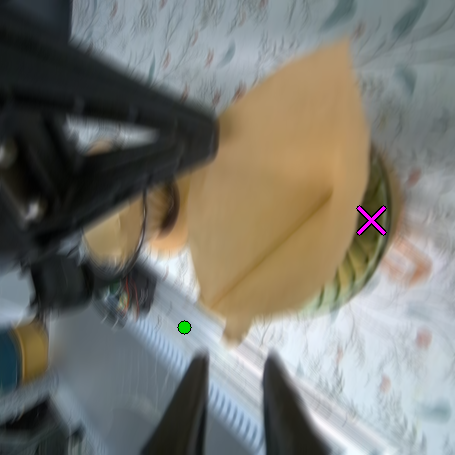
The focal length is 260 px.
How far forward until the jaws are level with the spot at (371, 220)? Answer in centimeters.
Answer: about 3.4 centimetres
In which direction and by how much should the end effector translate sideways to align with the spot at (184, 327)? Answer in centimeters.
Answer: left by 7.7 centimetres
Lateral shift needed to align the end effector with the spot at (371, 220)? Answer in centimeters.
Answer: right by 5.8 centimetres
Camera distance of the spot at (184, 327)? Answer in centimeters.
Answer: about 39.8 centimetres
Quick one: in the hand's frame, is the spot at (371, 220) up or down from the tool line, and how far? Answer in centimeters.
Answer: up by 4.0 centimetres
